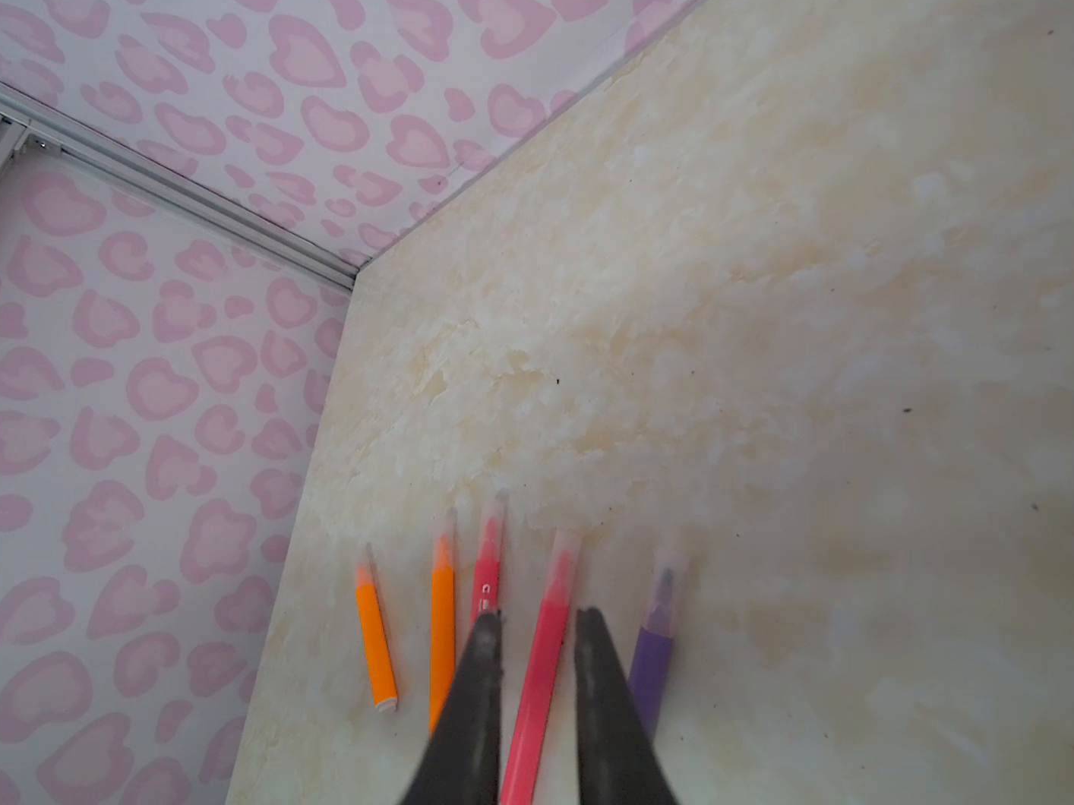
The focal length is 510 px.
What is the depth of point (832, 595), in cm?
20.0
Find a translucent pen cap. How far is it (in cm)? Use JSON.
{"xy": [671, 563], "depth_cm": 25.0}
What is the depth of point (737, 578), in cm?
22.7
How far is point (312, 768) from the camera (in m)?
0.41
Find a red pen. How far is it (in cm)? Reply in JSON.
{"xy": [524, 756], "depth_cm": 26.0}
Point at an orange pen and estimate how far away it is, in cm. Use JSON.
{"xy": [377, 651], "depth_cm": 38.6}
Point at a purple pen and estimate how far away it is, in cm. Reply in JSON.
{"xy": [655, 632], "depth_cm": 23.8}
